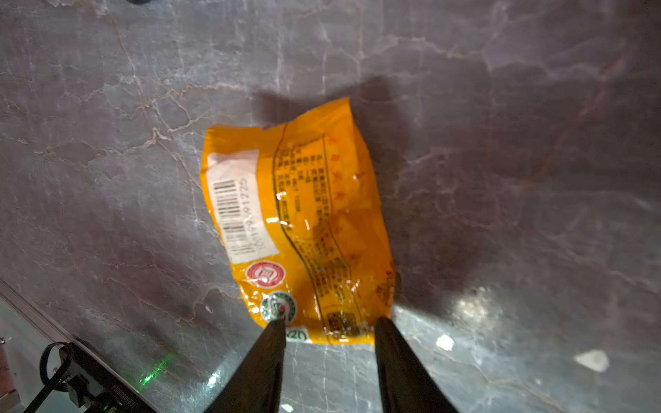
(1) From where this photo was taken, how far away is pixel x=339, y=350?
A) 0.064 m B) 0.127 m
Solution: B) 0.127 m
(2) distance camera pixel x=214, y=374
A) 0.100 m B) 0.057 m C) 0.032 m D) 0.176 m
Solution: D) 0.176 m
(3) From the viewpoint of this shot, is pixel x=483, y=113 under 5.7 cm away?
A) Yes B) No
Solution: B) No
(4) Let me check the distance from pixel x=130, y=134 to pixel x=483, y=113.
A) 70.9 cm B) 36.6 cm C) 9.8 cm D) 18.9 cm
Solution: D) 18.9 cm
